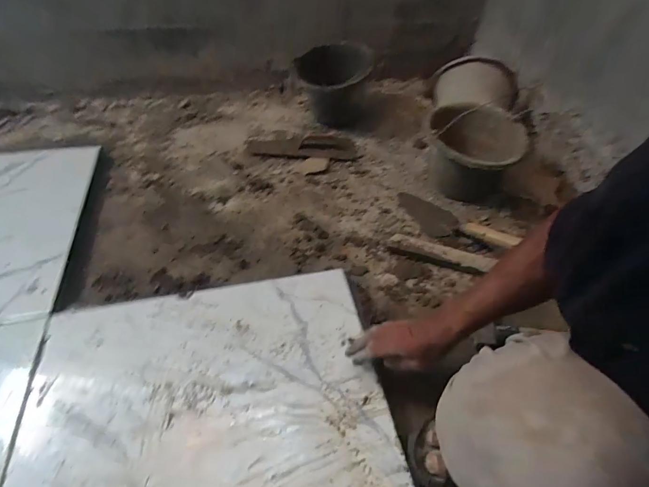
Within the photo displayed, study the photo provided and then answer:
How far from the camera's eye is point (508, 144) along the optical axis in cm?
94.0

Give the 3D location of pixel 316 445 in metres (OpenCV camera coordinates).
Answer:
(-0.010, 0.275, 0.506)

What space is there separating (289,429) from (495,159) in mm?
822

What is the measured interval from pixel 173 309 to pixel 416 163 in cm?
73.5

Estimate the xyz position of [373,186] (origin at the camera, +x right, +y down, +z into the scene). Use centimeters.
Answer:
(12.6, -14.5, 94.6)

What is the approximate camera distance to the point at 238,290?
664mm

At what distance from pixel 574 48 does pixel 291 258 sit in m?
0.898

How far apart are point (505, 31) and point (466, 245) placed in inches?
23.37

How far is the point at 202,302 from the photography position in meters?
0.645

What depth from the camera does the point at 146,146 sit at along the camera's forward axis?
1000 mm

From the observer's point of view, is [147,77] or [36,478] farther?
[147,77]

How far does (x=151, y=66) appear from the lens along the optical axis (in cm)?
115.2

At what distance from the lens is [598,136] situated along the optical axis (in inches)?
34.81

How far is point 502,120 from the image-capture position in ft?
3.012

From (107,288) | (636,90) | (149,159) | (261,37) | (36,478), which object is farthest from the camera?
(261,37)

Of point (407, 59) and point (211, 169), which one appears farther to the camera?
point (407, 59)

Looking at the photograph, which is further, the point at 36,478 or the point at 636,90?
the point at 636,90

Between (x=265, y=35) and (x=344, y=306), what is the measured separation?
861 mm

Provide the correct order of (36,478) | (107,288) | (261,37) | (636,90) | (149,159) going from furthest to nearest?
(261,37), (149,159), (636,90), (107,288), (36,478)

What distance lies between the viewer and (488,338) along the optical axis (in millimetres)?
634

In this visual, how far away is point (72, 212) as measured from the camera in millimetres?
770

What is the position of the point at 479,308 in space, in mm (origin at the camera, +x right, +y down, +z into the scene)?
(200, 83, 476)

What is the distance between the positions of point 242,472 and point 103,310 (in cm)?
35.3
